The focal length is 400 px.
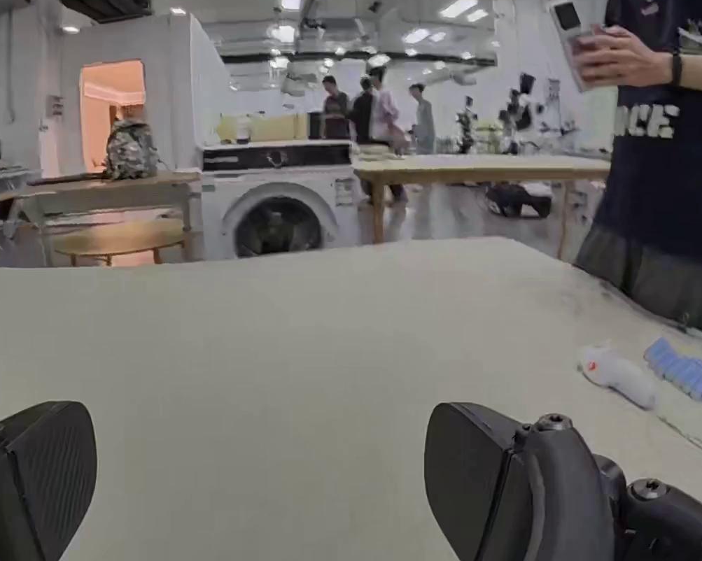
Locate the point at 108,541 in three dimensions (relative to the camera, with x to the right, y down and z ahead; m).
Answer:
(-0.182, 0.230, 0.246)

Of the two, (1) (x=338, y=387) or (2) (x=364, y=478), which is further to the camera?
(1) (x=338, y=387)

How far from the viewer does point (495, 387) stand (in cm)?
48.2

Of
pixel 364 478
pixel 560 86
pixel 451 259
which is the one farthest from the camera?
pixel 560 86

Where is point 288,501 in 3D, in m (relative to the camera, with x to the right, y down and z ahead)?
(-0.046, 0.200, 0.324)

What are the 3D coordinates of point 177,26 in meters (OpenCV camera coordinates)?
(-2.565, -3.972, 4.898)

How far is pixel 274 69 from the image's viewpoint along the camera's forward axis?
713.0 centimetres

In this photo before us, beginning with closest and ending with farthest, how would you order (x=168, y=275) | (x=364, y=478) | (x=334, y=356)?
1. (x=364, y=478)
2. (x=334, y=356)
3. (x=168, y=275)

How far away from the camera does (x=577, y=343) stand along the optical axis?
56.8 cm

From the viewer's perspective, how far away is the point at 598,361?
0.474m

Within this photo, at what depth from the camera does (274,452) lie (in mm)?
381

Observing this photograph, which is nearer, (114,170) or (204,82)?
(114,170)

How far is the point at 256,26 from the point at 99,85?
3501mm

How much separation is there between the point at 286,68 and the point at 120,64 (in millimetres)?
3382

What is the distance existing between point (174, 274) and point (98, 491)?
64.6cm

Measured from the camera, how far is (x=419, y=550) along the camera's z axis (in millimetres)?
280

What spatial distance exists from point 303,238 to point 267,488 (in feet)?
4.313

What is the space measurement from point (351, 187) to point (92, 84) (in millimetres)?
6284

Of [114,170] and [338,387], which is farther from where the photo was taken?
[114,170]

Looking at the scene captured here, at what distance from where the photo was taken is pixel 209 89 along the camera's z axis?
6.385 m

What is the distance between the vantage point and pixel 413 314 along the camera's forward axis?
2.245 ft

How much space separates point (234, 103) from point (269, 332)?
7808 mm

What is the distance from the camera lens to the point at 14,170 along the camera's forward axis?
3926 mm
